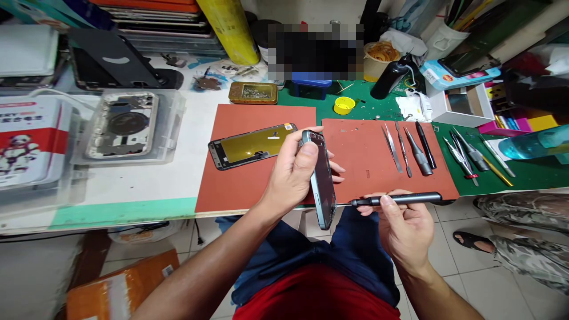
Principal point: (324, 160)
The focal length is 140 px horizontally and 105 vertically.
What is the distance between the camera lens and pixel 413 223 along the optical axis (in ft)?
0.64

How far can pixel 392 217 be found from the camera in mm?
191

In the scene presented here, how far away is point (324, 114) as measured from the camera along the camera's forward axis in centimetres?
29.8

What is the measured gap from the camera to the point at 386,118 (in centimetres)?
31.6

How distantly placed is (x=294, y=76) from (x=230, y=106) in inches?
5.70

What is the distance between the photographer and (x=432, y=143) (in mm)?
309

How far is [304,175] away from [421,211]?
183mm

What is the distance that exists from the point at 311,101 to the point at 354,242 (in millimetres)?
510

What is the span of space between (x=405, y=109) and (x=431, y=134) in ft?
0.31

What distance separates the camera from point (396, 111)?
1.074 feet

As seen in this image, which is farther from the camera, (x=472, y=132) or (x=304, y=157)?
(x=472, y=132)

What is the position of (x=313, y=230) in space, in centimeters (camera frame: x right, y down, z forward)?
(-7.7, 65.6, 100.4)

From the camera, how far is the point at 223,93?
286 millimetres

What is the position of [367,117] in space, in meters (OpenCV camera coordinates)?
(0.095, -0.127, 0.313)

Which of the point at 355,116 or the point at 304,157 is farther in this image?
the point at 355,116

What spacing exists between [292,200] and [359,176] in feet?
0.46

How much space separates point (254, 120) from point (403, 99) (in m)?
0.34

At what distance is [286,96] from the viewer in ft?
1.00

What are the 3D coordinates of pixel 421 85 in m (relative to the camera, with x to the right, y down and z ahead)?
(0.251, -0.257, 0.366)

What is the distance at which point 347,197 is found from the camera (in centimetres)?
24.4
